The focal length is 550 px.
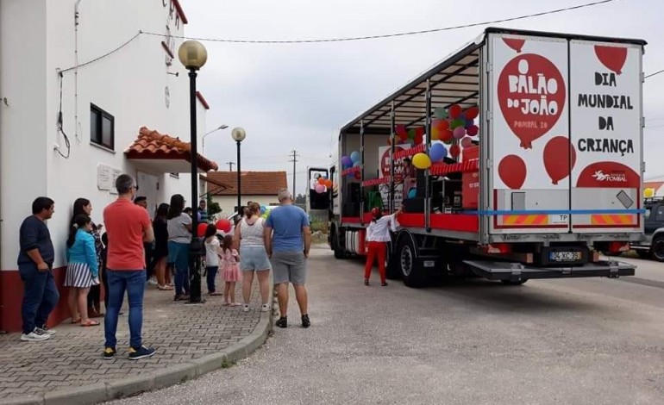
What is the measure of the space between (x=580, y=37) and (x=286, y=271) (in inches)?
210

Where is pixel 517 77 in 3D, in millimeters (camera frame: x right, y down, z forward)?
(2579, -1729, 7605)

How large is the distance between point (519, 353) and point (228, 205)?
4281cm

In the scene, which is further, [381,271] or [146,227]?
[381,271]

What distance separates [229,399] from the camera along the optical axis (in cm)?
444

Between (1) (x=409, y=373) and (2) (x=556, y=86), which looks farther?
(2) (x=556, y=86)

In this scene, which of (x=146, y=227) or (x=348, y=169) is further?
(x=348, y=169)

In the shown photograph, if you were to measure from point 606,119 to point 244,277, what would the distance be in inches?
222

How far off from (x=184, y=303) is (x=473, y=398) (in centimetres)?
501

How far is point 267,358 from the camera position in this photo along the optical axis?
5.67 metres

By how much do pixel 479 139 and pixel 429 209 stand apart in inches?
84.1

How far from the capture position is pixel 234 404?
4.33 m

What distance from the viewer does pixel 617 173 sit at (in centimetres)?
800

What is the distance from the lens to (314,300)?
364 inches

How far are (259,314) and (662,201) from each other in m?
14.5

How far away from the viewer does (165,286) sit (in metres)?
9.80

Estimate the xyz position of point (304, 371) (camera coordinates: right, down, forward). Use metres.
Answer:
(-0.26, 1.60, 5.18)

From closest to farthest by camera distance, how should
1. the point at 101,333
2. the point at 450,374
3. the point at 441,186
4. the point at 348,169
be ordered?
the point at 450,374
the point at 101,333
the point at 441,186
the point at 348,169

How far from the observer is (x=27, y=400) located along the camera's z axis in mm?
4148

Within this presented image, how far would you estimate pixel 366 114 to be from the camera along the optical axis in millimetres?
12766

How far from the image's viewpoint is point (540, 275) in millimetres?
7668

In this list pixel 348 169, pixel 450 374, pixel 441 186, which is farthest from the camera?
pixel 348 169

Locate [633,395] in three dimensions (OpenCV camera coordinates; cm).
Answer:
(245, 157, 446)
